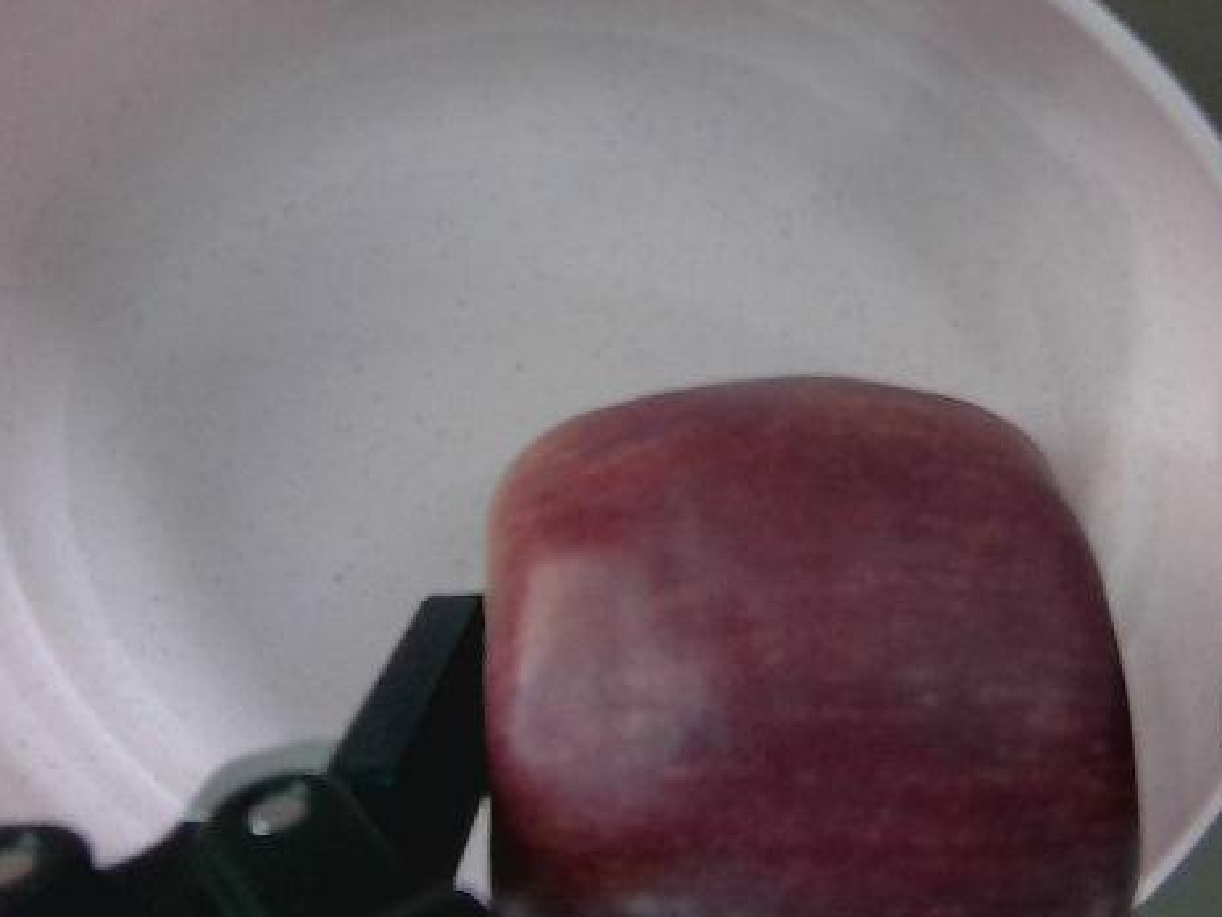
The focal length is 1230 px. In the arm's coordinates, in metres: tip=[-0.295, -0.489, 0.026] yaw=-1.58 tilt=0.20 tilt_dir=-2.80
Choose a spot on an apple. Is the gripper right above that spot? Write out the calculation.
Apple: pixel (809, 702)
Where the gripper would land: (858, 621)
Gap right in the image: about -0.009 m
Gap up in the image: about 0.020 m (measured parallel to the ground, though from here the point appears below the landing spot)
Image right, in the arm's axes = (cos(yaw), sin(yaw)) = (cos(-1.58), sin(-1.58)) = (-0.009, -1.000)
Image up, in the arm's axes = (-sin(yaw), cos(yaw)) = (1.000, -0.009)
Move = gap right * image right + gap up * image up = -0.009 * (-0.009, -1.000) + 0.020 * (1.000, -0.009) = (0.020, 0.009) m
New position = tip + move = (-0.295, -0.489) + (0.020, 0.009) = (-0.275, -0.480) m
Length of the move = sqrt(0.020^2 + 0.009^2) = 0.022 m
Lined up (within 0.02 m)? 0.022 >= 0.02, so no
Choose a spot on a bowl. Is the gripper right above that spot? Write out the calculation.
Bowl: pixel (383, 135)
Where the gripper would land: (858, 621)
Gap right in the image: about -0.058 m
Gap up in the image: about 0.059 m
Image right, in the arm's axes = (cos(yaw), sin(yaw)) = (cos(-1.58), sin(-1.58)) = (-0.009, -1.000)
Image up, in the arm's axes = (-sin(yaw), cos(yaw)) = (1.000, -0.009)
Move = gap right * image right + gap up * image up = -0.058 * (-0.009, -1.000) + 0.059 * (1.000, -0.009) = (0.060, 0.057) m
New position = tip + move = (-0.295, -0.489) + (0.060, 0.057) = (-0.235, -0.432) m
Length of the move = sqrt(0.060^2 + 0.057^2) = 0.083 m
Lined up (within 0.02 m)? 0.083 >= 0.02, so no
